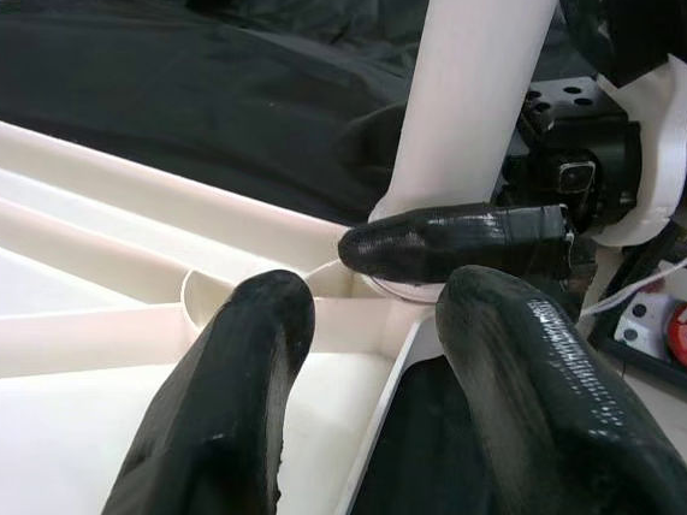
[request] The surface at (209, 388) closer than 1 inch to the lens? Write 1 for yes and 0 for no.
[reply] 0
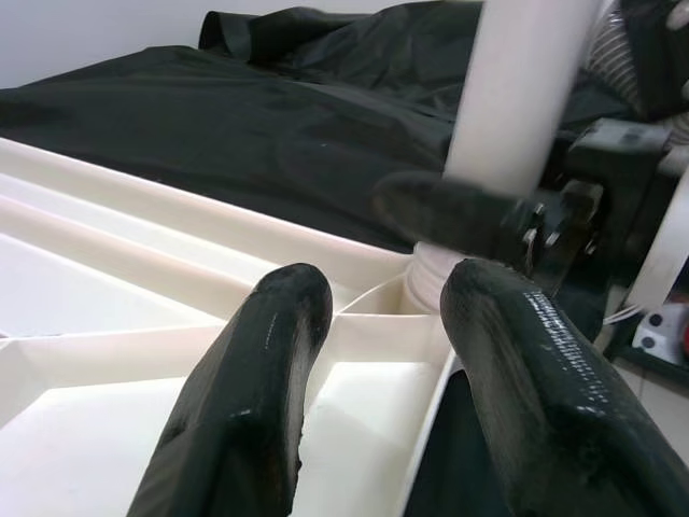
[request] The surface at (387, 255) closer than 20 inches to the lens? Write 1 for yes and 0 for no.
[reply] 1
